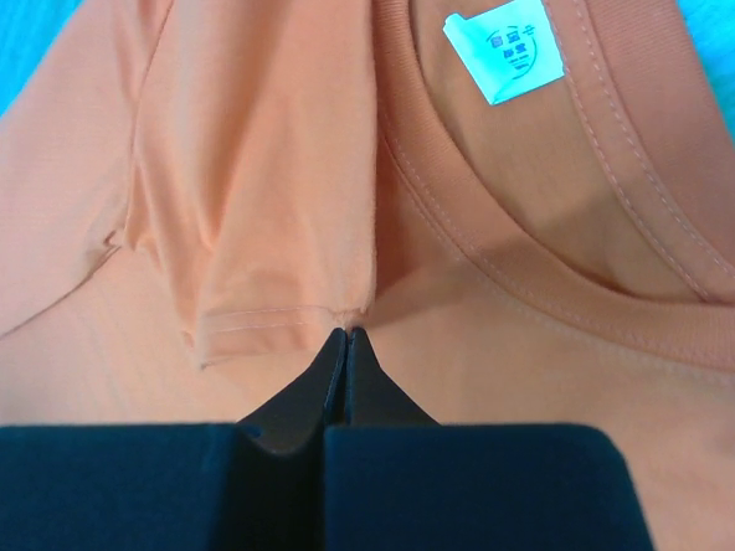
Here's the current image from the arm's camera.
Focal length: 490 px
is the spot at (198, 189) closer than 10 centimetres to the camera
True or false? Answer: False.
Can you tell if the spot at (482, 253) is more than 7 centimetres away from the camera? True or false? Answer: True.
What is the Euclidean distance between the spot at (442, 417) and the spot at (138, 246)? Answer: 17.0 centimetres.
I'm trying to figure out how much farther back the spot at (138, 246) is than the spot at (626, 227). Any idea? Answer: 10.4 centimetres.
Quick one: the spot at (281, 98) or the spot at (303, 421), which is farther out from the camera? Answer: The spot at (281, 98).
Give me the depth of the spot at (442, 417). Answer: 19.4 centimetres.
